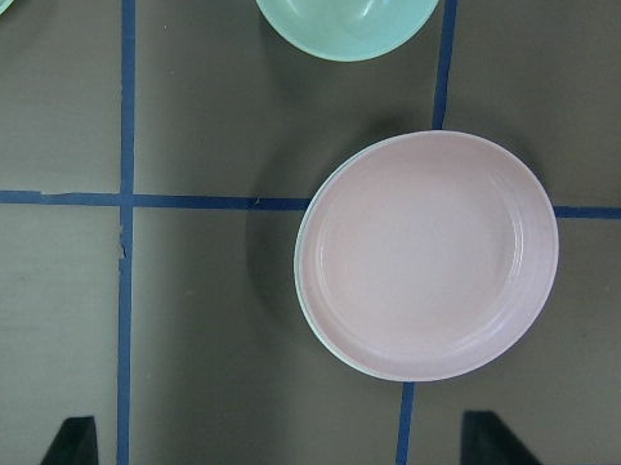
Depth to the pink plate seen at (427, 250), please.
486 millimeters
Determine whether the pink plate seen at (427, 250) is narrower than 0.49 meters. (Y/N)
Y
